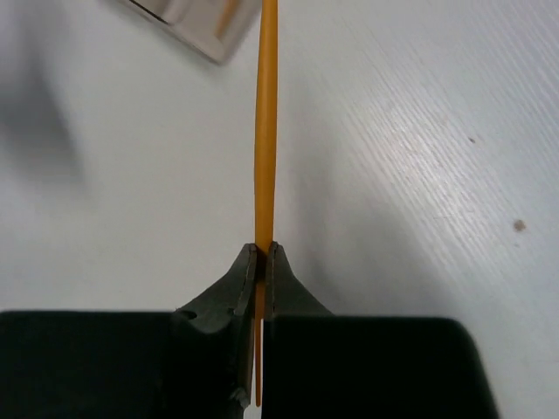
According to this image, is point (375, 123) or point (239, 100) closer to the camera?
point (375, 123)

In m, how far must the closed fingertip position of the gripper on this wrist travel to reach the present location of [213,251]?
0.122

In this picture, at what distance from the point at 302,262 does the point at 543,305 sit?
0.464 feet

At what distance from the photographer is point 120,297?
0.294 meters

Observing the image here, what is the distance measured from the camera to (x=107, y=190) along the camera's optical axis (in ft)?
0.983

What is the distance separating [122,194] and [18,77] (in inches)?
7.18

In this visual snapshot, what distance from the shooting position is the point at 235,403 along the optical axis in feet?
0.229

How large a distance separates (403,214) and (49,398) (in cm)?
21.1

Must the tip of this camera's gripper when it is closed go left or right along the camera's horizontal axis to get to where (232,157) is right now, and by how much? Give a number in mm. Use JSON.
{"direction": "left", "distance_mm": 29}

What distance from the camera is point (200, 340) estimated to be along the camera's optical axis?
0.042m

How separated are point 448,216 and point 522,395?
0.109 m

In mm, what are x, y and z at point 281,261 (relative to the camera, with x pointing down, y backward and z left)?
(16, -119, -1)

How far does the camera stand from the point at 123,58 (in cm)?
29.5

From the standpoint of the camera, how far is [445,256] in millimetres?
206

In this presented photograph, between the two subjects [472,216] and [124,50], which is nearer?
[472,216]

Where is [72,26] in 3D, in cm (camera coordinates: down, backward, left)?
(-17.6, -31.6, 19.3)

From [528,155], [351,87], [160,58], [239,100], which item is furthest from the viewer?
[160,58]

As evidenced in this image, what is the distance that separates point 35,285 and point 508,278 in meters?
0.397

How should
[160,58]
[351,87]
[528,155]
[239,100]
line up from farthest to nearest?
[160,58], [239,100], [351,87], [528,155]

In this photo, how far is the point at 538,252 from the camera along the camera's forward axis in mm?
190

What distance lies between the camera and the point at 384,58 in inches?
8.63

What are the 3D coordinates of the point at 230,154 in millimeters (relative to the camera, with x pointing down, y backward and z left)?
(-46, -258, 37)

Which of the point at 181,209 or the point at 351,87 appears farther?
the point at 181,209

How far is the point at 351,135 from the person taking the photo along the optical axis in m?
0.226

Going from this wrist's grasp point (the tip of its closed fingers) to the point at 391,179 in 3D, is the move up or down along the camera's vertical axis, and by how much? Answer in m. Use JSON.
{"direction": "up", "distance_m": 0.039}

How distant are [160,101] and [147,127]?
24mm

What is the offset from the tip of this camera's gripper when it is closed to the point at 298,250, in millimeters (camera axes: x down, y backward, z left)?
(8, -89, -19)
